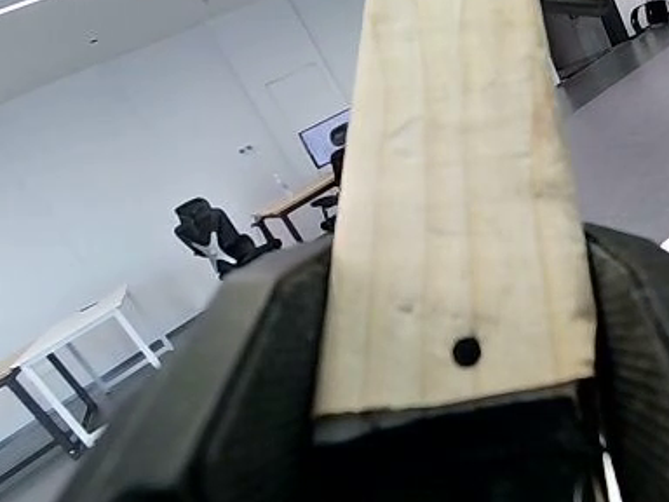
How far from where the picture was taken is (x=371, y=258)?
0.08 m

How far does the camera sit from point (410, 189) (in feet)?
0.27

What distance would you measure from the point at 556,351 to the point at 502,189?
26mm

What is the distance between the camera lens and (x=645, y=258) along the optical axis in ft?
0.21

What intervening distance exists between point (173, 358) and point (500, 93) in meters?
0.07

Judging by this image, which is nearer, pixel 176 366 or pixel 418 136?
pixel 176 366

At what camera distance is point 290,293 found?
0.226 feet

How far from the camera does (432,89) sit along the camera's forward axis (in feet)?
0.30

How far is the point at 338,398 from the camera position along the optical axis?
0.241 ft

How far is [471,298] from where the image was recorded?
0.07 m

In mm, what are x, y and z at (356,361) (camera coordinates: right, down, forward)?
(3, 15, 75)

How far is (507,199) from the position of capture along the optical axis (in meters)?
0.08

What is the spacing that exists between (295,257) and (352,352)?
1.6 cm

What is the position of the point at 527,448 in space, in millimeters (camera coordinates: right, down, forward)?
(25, 26, 66)

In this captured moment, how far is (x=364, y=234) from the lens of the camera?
0.08 m

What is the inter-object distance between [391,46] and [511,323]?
5.6 centimetres

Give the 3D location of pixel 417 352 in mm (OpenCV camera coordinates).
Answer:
(12, 14, 73)

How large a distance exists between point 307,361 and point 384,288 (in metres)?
0.01
